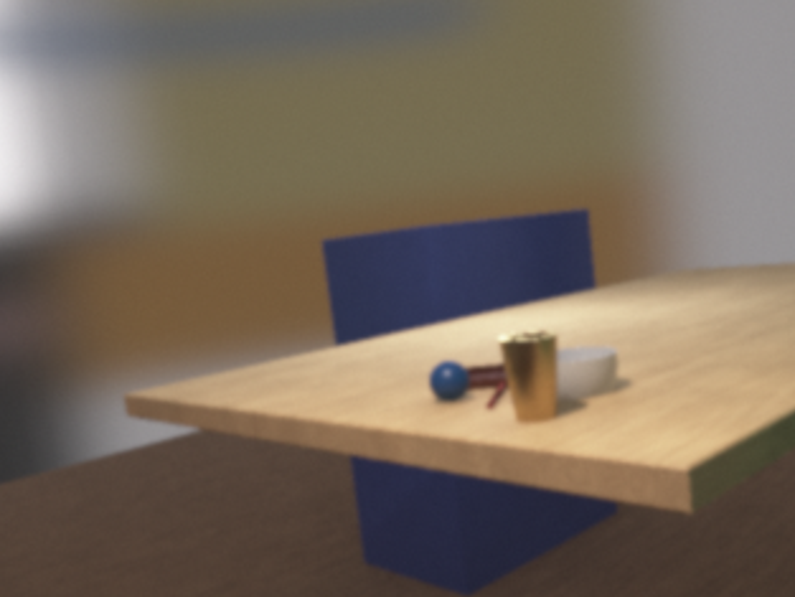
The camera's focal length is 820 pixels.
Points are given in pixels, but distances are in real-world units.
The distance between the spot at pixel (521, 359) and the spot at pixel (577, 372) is 3.5 inches.
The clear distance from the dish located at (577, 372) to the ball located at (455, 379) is 2.2 inches.
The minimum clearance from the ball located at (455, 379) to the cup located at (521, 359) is 3.4 inches.
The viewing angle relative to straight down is 86°.
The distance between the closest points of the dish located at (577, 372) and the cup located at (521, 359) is 1.4 inches.
